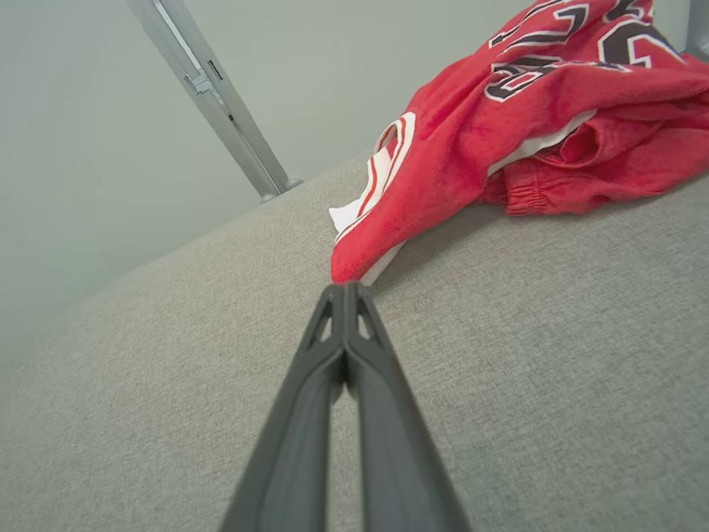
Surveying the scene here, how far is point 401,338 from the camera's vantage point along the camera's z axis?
20.6 cm

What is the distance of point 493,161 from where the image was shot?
8.13 inches

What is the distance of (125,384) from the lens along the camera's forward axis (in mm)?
274

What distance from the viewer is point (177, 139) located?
1.899ft

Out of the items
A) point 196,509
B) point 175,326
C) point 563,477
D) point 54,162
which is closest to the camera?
point 563,477

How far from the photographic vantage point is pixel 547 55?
0.221 meters

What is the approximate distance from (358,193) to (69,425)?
1.012 ft

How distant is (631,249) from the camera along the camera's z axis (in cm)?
19.3

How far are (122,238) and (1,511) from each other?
0.509m

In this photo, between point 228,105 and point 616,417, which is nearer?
point 616,417

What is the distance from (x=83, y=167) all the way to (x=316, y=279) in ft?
1.798

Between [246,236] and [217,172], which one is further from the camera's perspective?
[217,172]

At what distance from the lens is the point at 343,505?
161 mm

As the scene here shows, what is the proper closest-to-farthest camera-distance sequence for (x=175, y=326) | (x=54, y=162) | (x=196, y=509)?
(x=196, y=509) < (x=175, y=326) < (x=54, y=162)

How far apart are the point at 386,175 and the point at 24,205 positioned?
26.53 inches

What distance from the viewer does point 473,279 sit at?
21.5cm

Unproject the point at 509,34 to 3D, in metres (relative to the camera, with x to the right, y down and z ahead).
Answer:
(0.098, -0.147, 0.231)

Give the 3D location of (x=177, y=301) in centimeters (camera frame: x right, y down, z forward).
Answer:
(-16.4, 3.3, 32.5)

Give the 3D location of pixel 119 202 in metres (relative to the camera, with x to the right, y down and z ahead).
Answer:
(-0.420, -0.114, 0.615)

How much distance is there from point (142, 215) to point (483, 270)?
63.2 centimetres

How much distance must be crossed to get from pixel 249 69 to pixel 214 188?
210 millimetres

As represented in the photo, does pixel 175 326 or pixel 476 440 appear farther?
pixel 175 326

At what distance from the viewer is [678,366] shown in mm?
151
